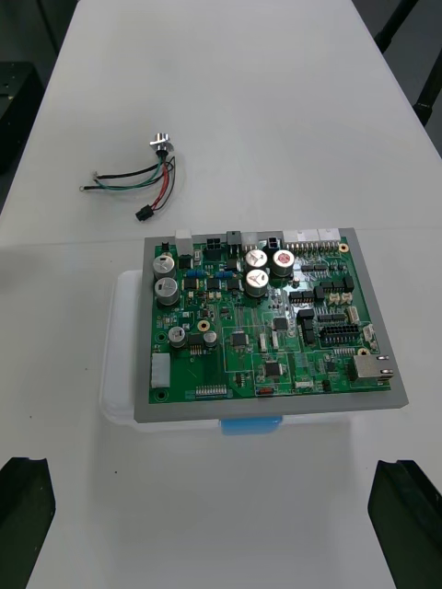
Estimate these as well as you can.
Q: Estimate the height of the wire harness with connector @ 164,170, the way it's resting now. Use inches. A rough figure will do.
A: I'd say 1 in.
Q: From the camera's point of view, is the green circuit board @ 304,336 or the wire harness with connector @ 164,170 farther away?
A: The wire harness with connector sits farther back.
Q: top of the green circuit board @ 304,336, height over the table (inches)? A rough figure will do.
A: Its top is 6 in up.
